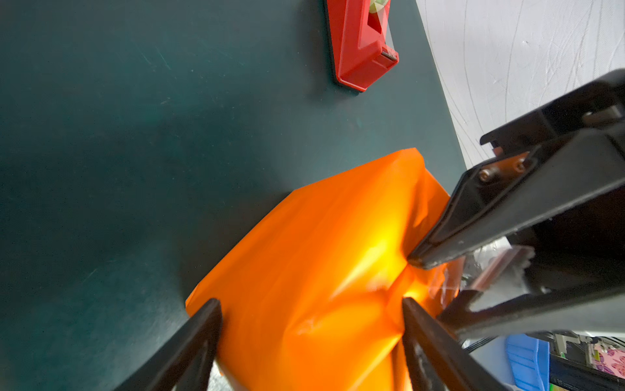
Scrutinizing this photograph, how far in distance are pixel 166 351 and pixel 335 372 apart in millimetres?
54

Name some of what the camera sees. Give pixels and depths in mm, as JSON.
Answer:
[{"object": "red tape dispenser", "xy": [361, 44], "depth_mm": 258}]

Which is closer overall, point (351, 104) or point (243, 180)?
point (243, 180)

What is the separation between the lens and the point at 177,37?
0.558ft

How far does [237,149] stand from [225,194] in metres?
0.039

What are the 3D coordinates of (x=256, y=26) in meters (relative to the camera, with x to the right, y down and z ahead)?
(-0.053, -0.154, 0.218)

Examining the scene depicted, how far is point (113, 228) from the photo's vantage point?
0.134 metres

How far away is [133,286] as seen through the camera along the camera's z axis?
136mm

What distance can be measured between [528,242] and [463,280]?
0.164 ft

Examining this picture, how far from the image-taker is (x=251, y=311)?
9.2 centimetres

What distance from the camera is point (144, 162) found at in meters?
0.147

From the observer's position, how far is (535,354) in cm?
58.3

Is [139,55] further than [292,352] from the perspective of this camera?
Yes

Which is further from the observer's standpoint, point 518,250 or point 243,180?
point 243,180

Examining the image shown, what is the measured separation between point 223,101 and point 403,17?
465 mm

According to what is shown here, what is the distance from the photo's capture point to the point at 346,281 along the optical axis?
8.9 cm

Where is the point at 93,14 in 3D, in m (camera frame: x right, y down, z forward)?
(-0.139, -0.106, 0.140)

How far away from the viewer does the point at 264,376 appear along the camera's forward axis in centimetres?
7.3
